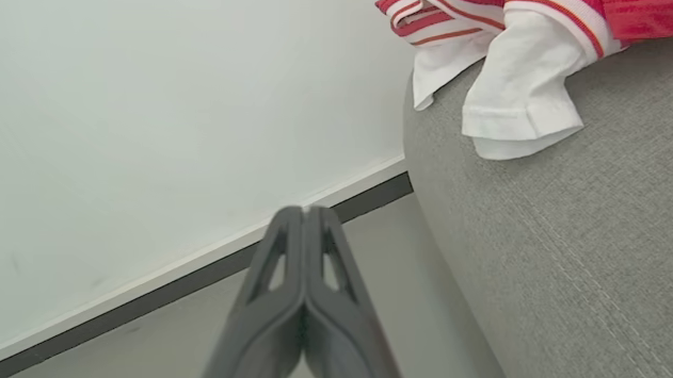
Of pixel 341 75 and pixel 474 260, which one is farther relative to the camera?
pixel 341 75

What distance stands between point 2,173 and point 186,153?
25.2cm

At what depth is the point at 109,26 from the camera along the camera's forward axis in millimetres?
616

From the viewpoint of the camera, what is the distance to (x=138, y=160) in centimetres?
72.1

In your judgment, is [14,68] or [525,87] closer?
[525,87]

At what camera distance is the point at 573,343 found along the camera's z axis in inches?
9.54

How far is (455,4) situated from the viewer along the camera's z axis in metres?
0.343

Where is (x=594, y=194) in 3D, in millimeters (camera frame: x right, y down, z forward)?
(123, 2, 255)

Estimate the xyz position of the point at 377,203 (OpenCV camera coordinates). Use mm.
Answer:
(62, 23, 826)

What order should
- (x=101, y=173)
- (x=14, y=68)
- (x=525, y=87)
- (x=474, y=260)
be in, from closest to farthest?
(x=525, y=87) → (x=474, y=260) → (x=14, y=68) → (x=101, y=173)

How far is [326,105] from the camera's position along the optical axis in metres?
0.726

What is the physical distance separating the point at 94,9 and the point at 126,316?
1.680 feet

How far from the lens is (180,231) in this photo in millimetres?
800

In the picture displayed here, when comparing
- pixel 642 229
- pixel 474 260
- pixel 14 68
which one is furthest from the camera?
pixel 14 68

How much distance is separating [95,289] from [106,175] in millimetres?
224

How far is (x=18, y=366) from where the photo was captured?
0.890 metres

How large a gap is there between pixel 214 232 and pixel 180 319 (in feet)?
0.514

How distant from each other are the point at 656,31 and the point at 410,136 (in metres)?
0.225

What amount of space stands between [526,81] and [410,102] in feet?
0.610

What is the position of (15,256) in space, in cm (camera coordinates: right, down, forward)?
(-49.2, 10.3, 77.1)

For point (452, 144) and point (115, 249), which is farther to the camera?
point (115, 249)

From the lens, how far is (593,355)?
0.230 m

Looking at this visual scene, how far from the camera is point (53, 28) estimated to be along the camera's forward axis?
0.606 m
